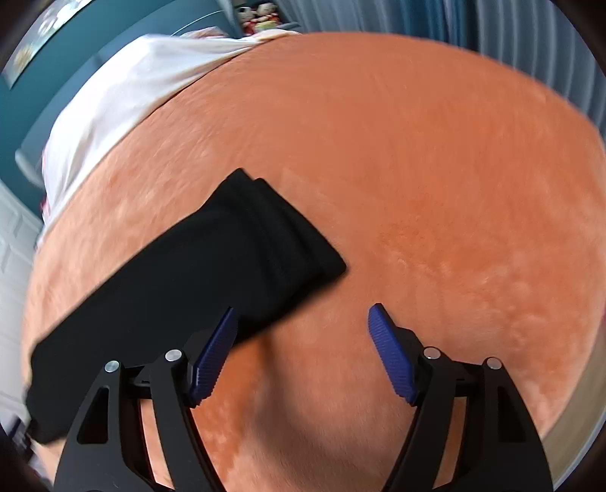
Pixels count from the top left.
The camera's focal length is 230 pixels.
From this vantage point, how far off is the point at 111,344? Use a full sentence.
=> The depth of the point at 111,344 is 5.7 inches.
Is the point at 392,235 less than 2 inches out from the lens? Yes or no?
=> No.
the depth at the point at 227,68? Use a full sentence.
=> The camera's distance to the point at 227,68 comes out to 24.2 inches.
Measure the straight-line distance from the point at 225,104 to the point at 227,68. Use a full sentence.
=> Between the point at 225,104 and the point at 227,68, the distance is 18.0 inches.
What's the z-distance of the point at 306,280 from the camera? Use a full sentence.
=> The camera's distance to the point at 306,280 comes out to 5.2 inches.
